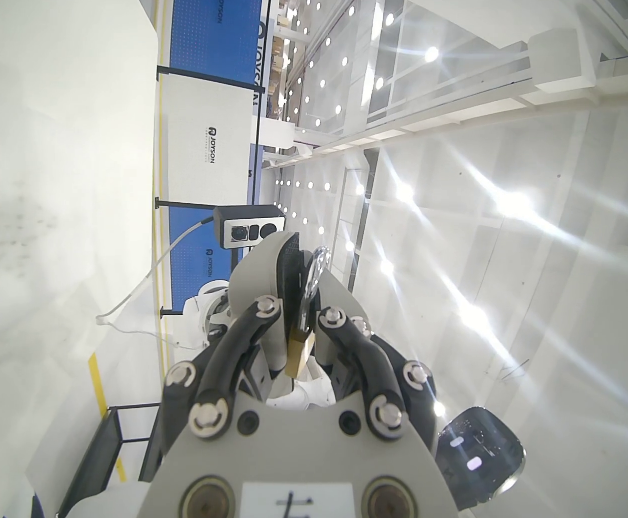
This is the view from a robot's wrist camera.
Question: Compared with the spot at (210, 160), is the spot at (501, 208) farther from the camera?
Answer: yes

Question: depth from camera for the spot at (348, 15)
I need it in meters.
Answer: 7.34 m

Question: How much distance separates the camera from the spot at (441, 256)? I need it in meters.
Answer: 6.50 m

